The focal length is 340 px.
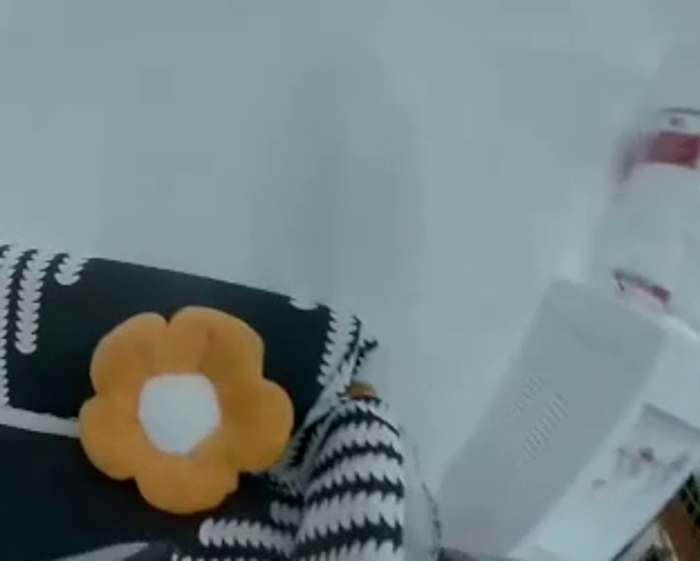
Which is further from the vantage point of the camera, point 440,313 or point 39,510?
point 440,313

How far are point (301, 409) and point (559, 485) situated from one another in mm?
422

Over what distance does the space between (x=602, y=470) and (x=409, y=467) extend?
0.991 ft

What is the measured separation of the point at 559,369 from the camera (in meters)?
0.525

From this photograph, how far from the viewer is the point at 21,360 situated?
1.347 feet

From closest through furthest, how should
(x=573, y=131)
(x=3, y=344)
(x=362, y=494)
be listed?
(x=362, y=494)
(x=3, y=344)
(x=573, y=131)

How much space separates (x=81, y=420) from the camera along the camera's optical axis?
36.5cm

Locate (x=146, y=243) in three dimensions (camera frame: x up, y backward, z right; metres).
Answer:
(0.077, -0.520, -0.329)

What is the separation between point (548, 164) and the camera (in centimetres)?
57.5

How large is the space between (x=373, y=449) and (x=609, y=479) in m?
0.376

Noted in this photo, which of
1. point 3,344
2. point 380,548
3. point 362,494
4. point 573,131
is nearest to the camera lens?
point 380,548

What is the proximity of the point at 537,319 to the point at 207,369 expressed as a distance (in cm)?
59.0

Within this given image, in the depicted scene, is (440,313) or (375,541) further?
(440,313)

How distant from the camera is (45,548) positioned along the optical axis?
0.711ft

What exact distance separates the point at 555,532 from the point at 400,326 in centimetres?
44.4

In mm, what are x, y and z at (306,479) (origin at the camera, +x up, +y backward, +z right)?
(-301, -455, -63)

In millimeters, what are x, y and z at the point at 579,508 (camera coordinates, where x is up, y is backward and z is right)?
(-323, -407, 379)

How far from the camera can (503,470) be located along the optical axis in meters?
0.545

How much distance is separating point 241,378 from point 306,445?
15.9cm

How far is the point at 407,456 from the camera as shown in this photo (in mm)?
405

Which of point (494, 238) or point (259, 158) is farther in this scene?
point (494, 238)

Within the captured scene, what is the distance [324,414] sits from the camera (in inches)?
18.94

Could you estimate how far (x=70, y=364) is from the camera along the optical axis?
0.432 meters
